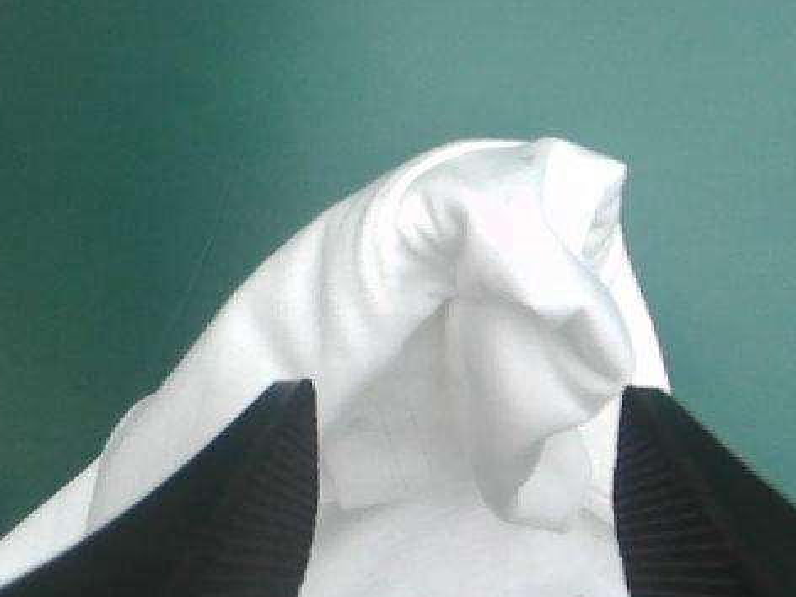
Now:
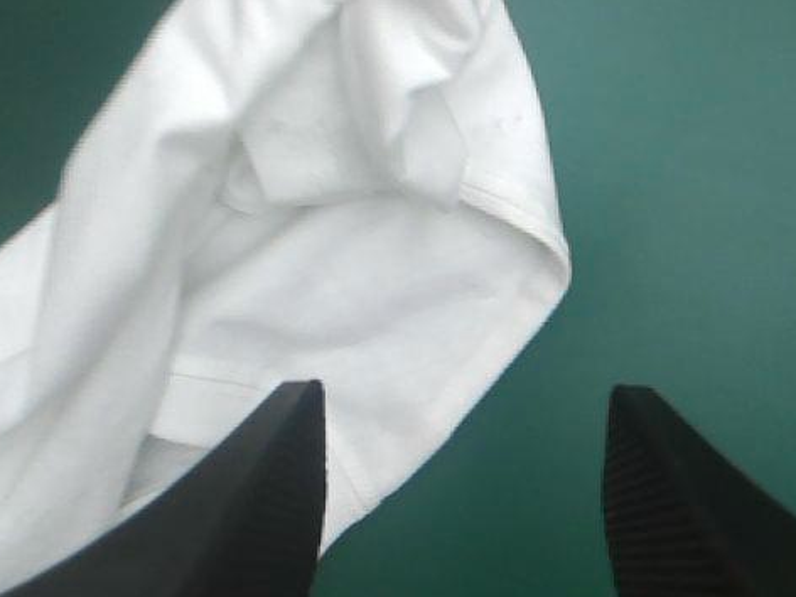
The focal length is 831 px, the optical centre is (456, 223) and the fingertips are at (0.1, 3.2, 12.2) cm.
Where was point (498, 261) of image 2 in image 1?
[610, 565]
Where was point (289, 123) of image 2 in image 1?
[373, 419]
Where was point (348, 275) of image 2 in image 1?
[428, 579]
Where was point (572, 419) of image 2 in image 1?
out of view
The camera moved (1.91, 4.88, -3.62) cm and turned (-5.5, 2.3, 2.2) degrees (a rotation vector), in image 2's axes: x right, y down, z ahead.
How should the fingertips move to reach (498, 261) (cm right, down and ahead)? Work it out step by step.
Same point in image 1: (610, 565)
Lens distortion: small
Corrected for the turn = (610, 565) rotated by (5.5, -2.3, -2.2) degrees = (582, 468)
Parallax in y = 468 - 261 = 207 px
Pixels from centre = 468 - 223 = 245 px
Depth = (focal length * move down - pixels from centre * move ahead) / parallax = (831 * 4.88 - 245 * (-3.62)) / 207 = (4055.28 - (-886.9)) / 207 = 4942.18 / 207 = 23.9 cm
Right of the camera = (x - centre x) * depth / focal length = (498 - 456) * 23.9 / 831 = 1.2 cm
Down from the camera = (y - centre y) * depth / focal length = (261 - 223) * 23.9 / 831 = 1.1 cm
Offset = (right, down, depth) - fingertips = (1.2, 1.1, 23.9) - (0.1, 3.2, 12.2) = (1.1, -2.1, 11.7) cm
Is that point where the fingertips would close? no
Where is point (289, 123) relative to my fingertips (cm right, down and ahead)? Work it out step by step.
Same point in image 1: (373, 419)
Lens distortion: small
Corrected for the turn = (373, 419) rotated by (5.5, -2.3, -2.2) degrees = (347, 341)
Parallax in y = 341 - 123 = 218 px
Pixels from centre = 341 - 223 = 118 px
Depth = (focal length * move down - pixels from centre * move ahead) / parallax = (831 * 4.88 - 118 * (-3.62)) / 218 = (4055.28 - (-427.16)) / 218 = 4482.44 / 218 = 20.6 cm
Right of the camera = (x - centre x) * depth / focal length = (289 - 456) * 20.6 / 831 = -4.1 cm
Down from the camera = (y - centre y) * depth / focal length = (123 - 223) * 20.6 / 831 = -2.5 cm
Offset = (right, down, depth) - fingertips = (-4.1, -2.5, 20.6) - (0.1, 3.2, 12.2) = (-4.2, -5.7, 8.4) cm
Is that point where the fingertips would close? no
